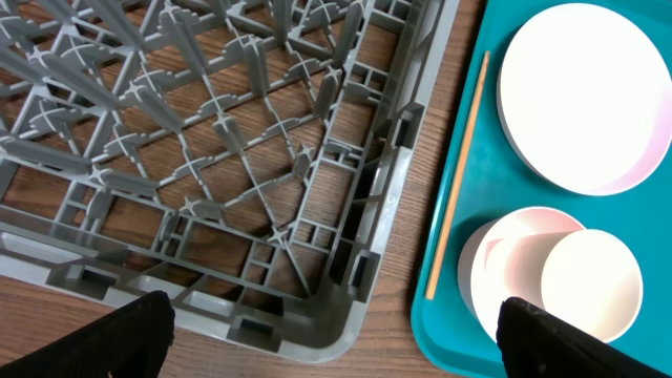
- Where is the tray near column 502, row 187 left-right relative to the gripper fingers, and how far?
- Close to 15.6 cm right.
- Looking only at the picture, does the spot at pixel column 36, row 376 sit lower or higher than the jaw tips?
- In the picture, the spot at pixel column 36, row 376 appears lower than the jaw tips.
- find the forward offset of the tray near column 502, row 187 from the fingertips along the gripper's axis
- Approximately 21.9 cm.
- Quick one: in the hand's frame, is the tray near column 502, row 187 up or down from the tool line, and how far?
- Move 6.6 cm down.
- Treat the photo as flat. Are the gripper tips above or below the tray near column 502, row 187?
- The gripper tips appear below the tray near column 502, row 187 in the photo.
